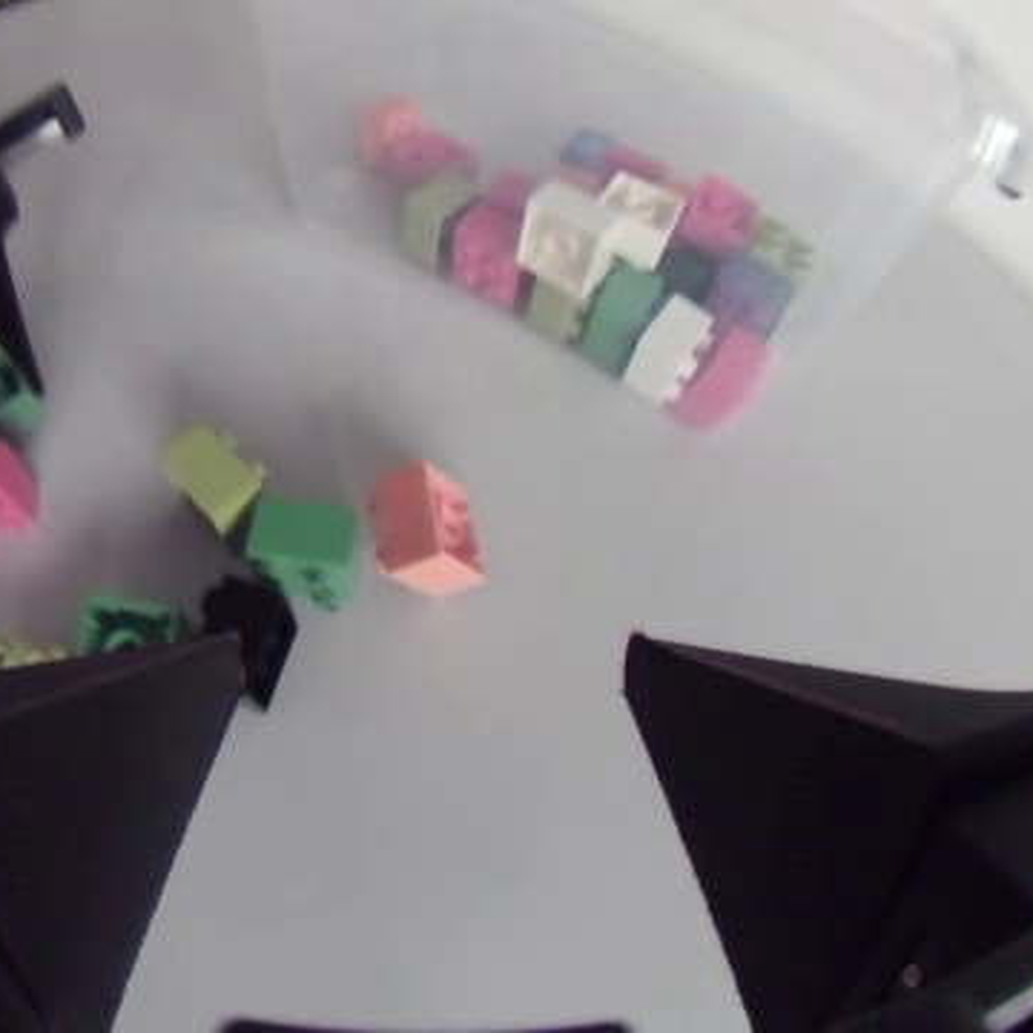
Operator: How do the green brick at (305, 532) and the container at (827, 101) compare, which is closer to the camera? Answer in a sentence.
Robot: The container is the nearer one.
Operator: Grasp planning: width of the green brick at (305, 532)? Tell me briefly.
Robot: Around 32 millimeters across.
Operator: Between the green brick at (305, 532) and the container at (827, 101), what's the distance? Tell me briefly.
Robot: 182 millimeters or so.
